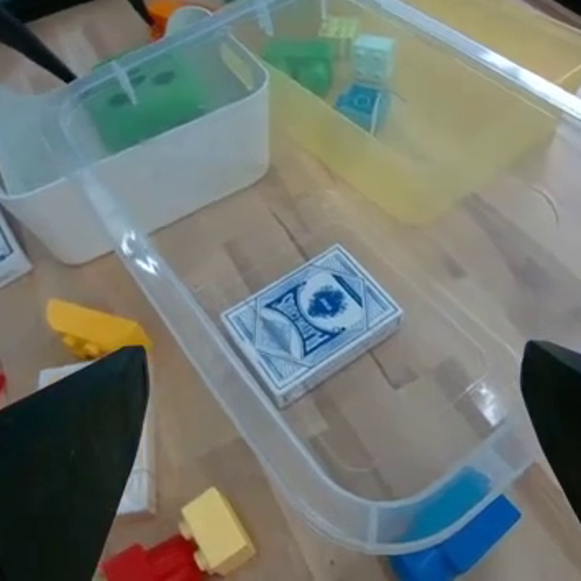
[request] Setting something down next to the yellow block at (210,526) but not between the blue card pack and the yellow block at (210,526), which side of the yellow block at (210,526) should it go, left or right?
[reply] left
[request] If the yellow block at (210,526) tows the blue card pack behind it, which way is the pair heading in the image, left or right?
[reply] left
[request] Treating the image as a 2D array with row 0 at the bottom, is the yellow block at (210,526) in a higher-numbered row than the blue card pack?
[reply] no
